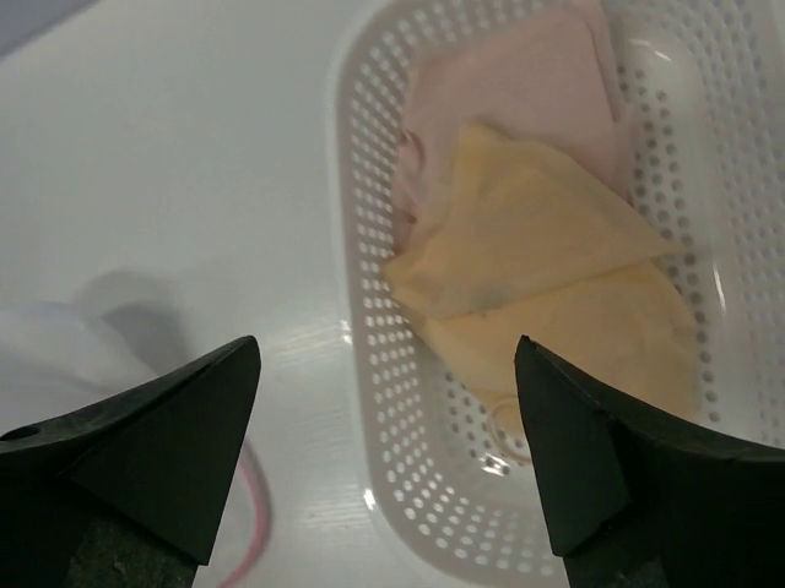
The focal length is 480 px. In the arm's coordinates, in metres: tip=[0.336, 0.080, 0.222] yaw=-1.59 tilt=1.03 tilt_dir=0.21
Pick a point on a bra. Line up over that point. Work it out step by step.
Bra: pixel (552, 257)
Going straight down, the gripper lands at: (488, 349)
Offset right in the image ≈ 0.040 m
Offset up in the image ≈ 0.052 m
Image right, in the arm's axes = (cos(yaw), sin(yaw)) = (cos(-1.59), sin(-1.59)) = (-0.019, -1.000)
Image up, in the arm's axes = (-sin(yaw), cos(yaw)) = (1.000, -0.019)
Move = offset right * image right + offset up * image up = 0.040 * (-0.019, -1.000) + 0.052 * (1.000, -0.019) = (0.051, -0.041) m
New position = tip + move = (0.336, 0.080) + (0.051, -0.041) = (0.387, 0.039) m
Distance to move = sqrt(0.051^2 + (-0.041)^2) = 0.065 m
Lined up before moving (within 0.02 m)? 0.065 >= 0.02, so no
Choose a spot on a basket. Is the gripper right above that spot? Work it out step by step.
Basket: pixel (356, 306)
Going straight down, the gripper lands at: (488, 349)
Offset right in the image ≈ -0.072 m
Offset up in the image ≈ 0.025 m
Image right, in the arm's axes = (cos(yaw), sin(yaw)) = (cos(-1.59), sin(-1.59)) = (-0.019, -1.000)
Image up, in the arm's axes = (-sin(yaw), cos(yaw)) = (1.000, -0.019)
Move = offset right * image right + offset up * image up = -0.072 * (-0.019, -1.000) + 0.025 * (1.000, -0.019) = (0.026, 0.072) m
New position = tip + move = (0.336, 0.080) + (0.026, 0.072) = (0.362, 0.152) m
Distance to move = sqrt(0.026^2 + 0.072^2) = 0.077 m
Lined up (within 0.02 m)? 0.077 >= 0.02, so no
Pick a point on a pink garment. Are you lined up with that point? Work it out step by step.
Pink garment: pixel (515, 86)
Going straight down, the gripper lands at: (488, 349)
Offset right in the image ≈ 0.021 m
Offset up in the image ≈ 0.163 m
Image right, in the arm's axes = (cos(yaw), sin(yaw)) = (cos(-1.59), sin(-1.59)) = (-0.019, -1.000)
Image up, in the arm's axes = (-sin(yaw), cos(yaw)) = (1.000, -0.019)
Move = offset right * image right + offset up * image up = 0.021 * (-0.019, -1.000) + 0.163 * (1.000, -0.019) = (0.163, -0.024) m
New position = tip + move = (0.336, 0.080) + (0.163, -0.024) = (0.499, 0.056) m
Distance to move = sqrt(0.163^2 + (-0.024)^2) = 0.165 m
Lined up (within 0.02 m)? 0.165 >= 0.02, so no
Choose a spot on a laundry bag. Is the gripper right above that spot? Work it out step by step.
Laundry bag: pixel (43, 355)
Going straight down, the gripper lands at: (488, 349)
Offset right in the image ≈ -0.362 m
Offset up in the image ≈ -0.008 m
Image right, in the arm's axes = (cos(yaw), sin(yaw)) = (cos(-1.59), sin(-1.59)) = (-0.019, -1.000)
Image up, in the arm's axes = (-sin(yaw), cos(yaw)) = (1.000, -0.019)
Move = offset right * image right + offset up * image up = -0.362 * (-0.019, -1.000) + (-0.008) * (1.000, -0.019) = (-0.001, 0.362) m
New position = tip + move = (0.336, 0.080) + (-0.001, 0.362) = (0.335, 0.442) m
Distance to move = sqrt((-0.001)^2 + 0.362^2) = 0.362 m
Lined up (within 0.02 m)? 0.362 >= 0.02, so no
